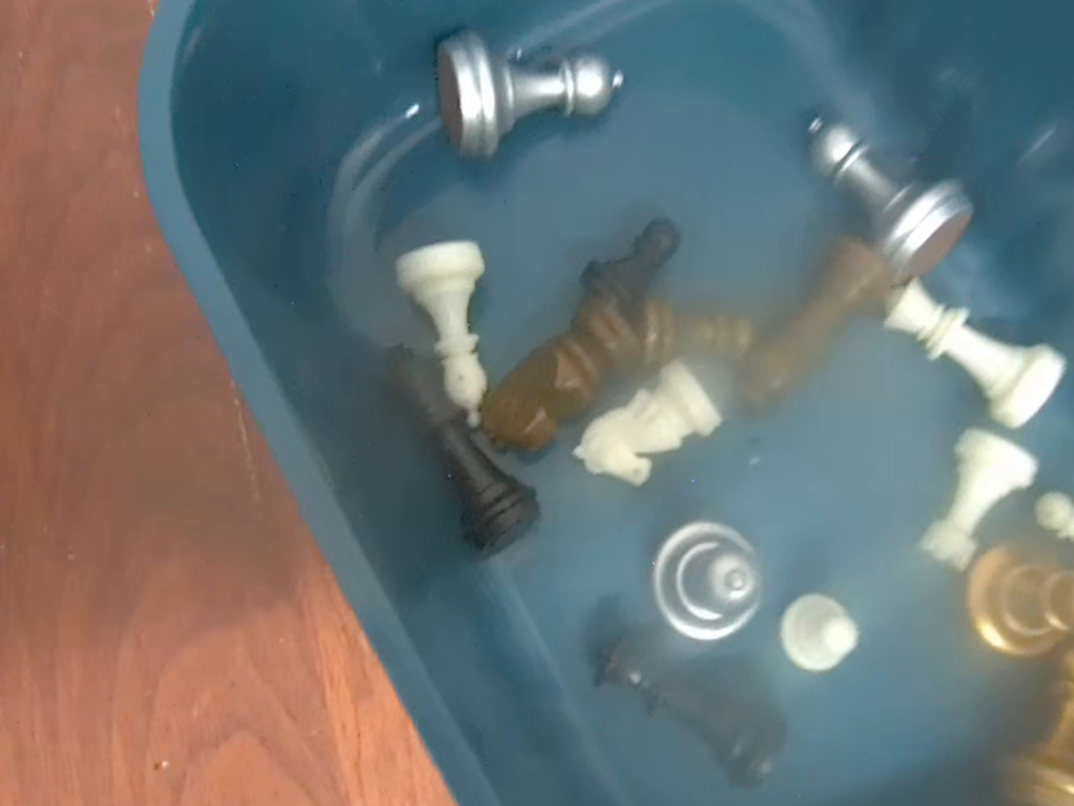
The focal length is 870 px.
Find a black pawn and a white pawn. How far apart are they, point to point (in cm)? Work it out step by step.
Black pawn: at (499, 503), depth ≈ 19.3 cm
White pawn: at (1017, 373), depth ≈ 20.3 cm
Offset in the image plane ≈ 12.3 cm
Depth offset = 20.3 - 19.3 = 1.0 cm
Straight-line distance = √(offset in the image plane² + depth offset²) = √(12.3² + 1.0²) = 12.3 cm
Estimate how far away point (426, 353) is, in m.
0.203
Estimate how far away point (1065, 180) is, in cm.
19.4
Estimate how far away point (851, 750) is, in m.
0.199
